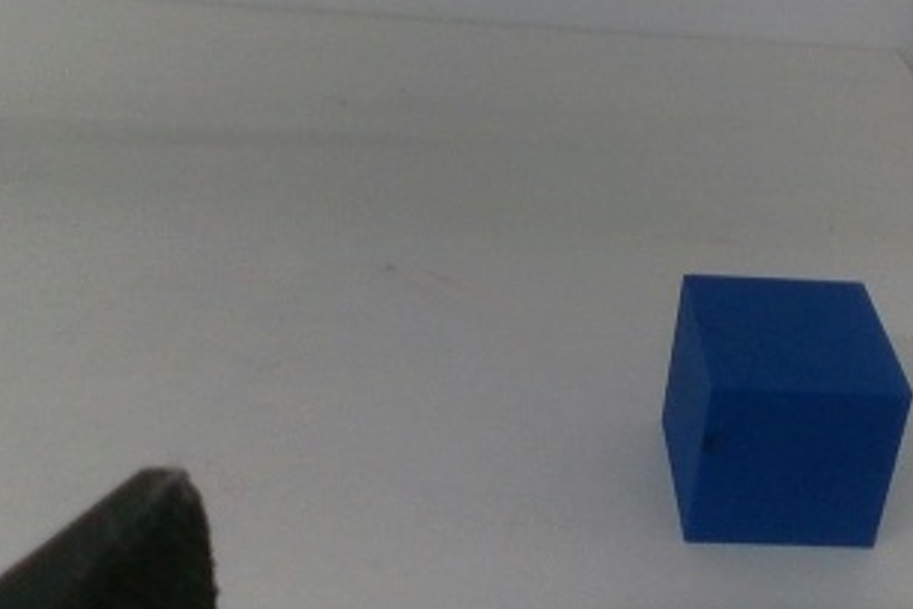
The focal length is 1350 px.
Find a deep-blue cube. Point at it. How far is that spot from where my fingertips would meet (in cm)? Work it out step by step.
Where the fingertips would meet: at (621, 571), depth ~ 11.9 cm
Deep-blue cube: at (786, 395), depth ~ 32.0 cm
Forward = object depth - fingertip depth = 32.0 - 11.9 = 20.1 cm
Right of the fingertips ~ 5.2 cm
Down from the fingertips ~ 1.3 cm
Total distance = sqrt(forward**2 + right**2 + down**2) = sqrt(20.1**2 + 5.2**2 + 1.3**2) = 20.8 cm
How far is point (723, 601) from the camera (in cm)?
32.6
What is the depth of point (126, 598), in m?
0.097
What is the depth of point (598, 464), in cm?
36.7
